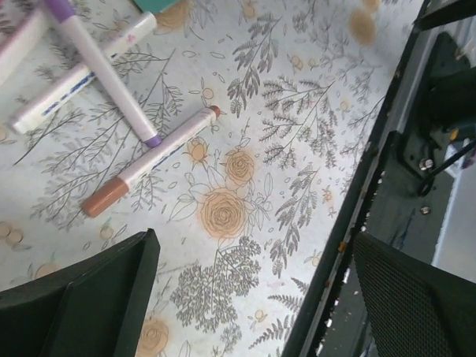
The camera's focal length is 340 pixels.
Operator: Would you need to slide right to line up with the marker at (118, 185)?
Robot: no
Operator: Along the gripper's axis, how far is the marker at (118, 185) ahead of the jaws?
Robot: 7 cm
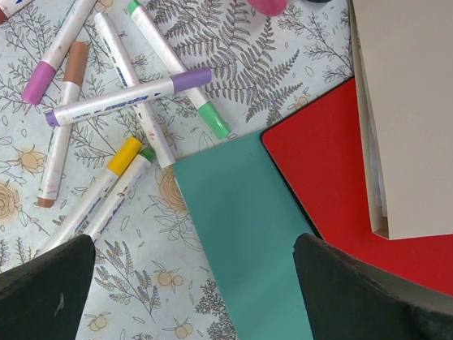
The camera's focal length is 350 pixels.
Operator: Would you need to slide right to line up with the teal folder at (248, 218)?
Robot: yes
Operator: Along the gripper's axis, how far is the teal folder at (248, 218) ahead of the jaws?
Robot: 9 cm
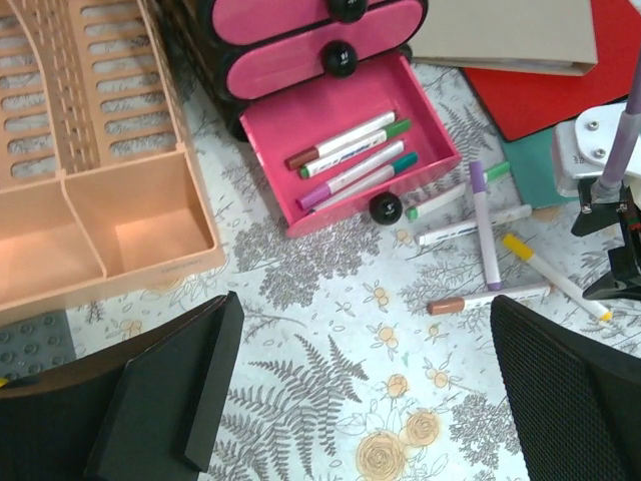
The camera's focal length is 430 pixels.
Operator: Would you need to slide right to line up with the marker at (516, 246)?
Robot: yes
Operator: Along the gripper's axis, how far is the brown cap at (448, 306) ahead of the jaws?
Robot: 12 cm
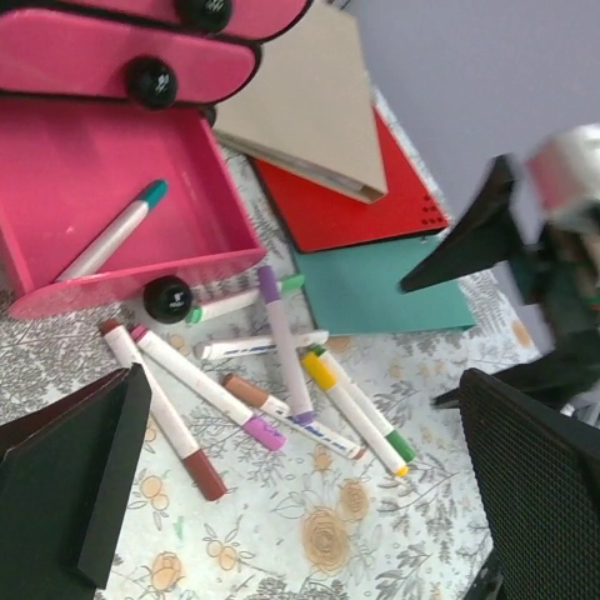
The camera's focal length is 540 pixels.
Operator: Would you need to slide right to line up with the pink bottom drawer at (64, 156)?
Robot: no
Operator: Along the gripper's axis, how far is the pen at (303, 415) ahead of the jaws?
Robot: 10 cm
